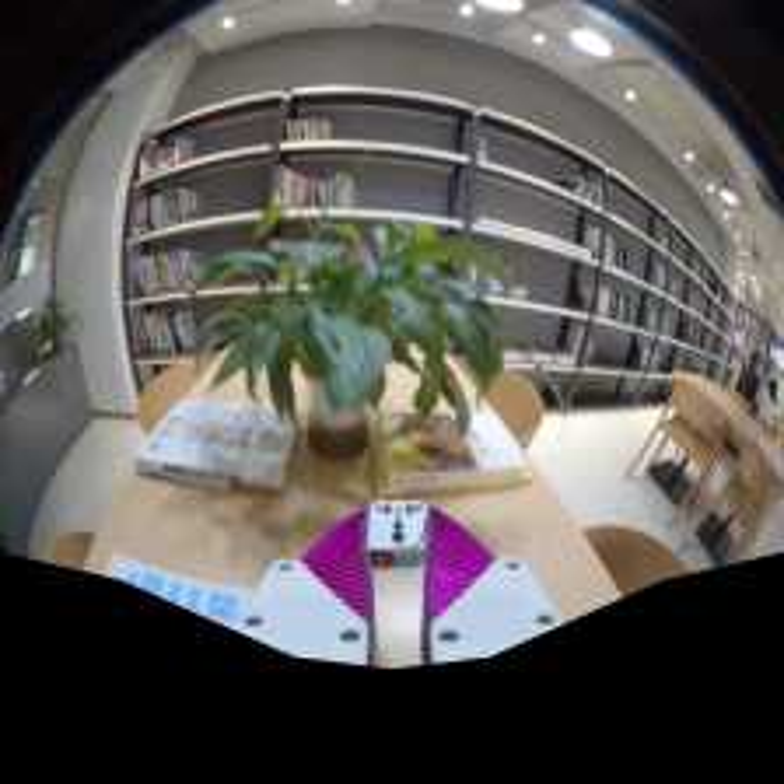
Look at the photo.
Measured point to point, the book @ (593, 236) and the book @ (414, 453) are 224.9 cm apart.
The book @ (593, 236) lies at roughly 165.1 cm from the camera.
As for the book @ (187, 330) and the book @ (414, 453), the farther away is the book @ (187, 330).
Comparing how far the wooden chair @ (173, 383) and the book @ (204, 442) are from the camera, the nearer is the book.
